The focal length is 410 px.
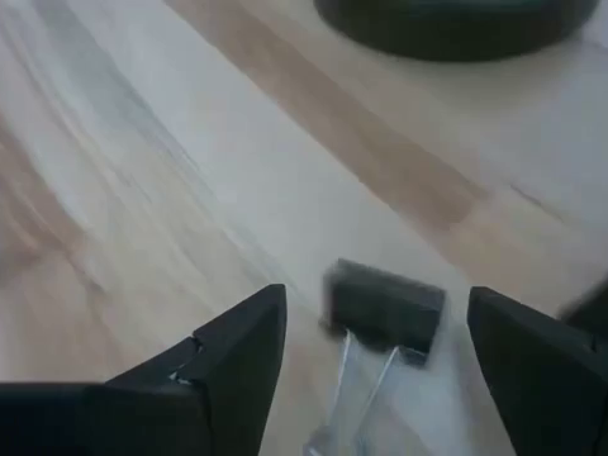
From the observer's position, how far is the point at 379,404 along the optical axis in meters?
0.112

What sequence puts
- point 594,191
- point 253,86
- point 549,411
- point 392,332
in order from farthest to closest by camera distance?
1. point 253,86
2. point 594,191
3. point 392,332
4. point 549,411

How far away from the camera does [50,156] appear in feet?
0.622

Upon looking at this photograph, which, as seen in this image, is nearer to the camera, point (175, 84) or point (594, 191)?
point (594, 191)

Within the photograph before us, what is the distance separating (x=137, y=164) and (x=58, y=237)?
41 millimetres

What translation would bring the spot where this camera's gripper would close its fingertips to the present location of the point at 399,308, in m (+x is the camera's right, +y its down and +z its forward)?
(0.006, 0.003, 0.005)

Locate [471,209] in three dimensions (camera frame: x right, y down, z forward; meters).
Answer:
(0.059, -0.006, 0.141)

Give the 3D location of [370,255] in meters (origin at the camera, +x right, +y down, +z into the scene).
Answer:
(0.023, 0.009, 0.137)

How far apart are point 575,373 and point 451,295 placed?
0.064 meters

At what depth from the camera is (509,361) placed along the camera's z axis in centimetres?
8.2

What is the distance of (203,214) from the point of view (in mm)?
159

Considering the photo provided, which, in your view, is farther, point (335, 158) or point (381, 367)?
point (335, 158)

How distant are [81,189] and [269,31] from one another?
0.121 meters

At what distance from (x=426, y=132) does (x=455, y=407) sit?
10.4 centimetres

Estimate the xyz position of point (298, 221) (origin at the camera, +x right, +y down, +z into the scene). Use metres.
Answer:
(-0.002, -0.002, 0.150)

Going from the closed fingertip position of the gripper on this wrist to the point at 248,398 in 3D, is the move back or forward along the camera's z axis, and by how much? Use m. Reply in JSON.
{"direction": "back", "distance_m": 0.029}

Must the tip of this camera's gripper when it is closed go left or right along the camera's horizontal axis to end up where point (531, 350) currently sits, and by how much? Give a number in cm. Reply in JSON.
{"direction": "right", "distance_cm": 2.3}

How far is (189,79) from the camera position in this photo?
205mm

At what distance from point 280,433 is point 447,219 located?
0.283 feet

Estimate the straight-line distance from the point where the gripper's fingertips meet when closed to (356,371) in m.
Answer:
0.025

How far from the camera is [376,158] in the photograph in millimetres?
160

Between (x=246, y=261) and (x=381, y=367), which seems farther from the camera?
(x=246, y=261)

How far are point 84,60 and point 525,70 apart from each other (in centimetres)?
22.1

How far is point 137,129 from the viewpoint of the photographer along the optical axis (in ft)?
0.625

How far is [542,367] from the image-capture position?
70mm

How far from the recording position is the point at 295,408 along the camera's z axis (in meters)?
0.116

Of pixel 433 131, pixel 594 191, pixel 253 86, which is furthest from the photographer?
pixel 253 86
